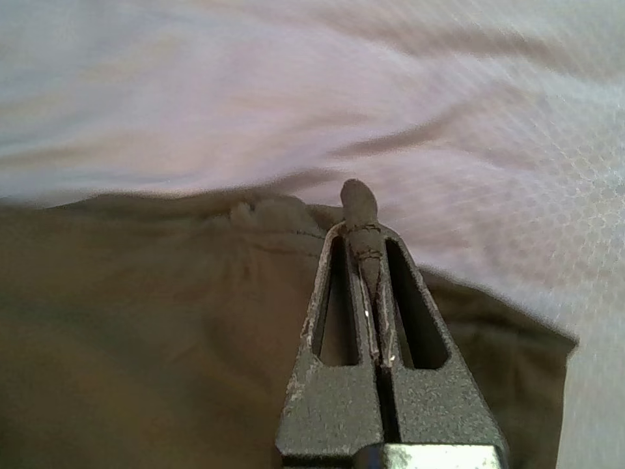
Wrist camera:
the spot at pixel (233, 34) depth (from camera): 315 mm.
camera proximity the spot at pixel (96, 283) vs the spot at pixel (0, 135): The spot at pixel (96, 283).
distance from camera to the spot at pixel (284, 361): 232 mm.
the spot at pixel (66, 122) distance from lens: 341 mm.
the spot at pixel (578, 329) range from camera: 232 mm.
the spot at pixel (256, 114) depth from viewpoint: 299 mm.
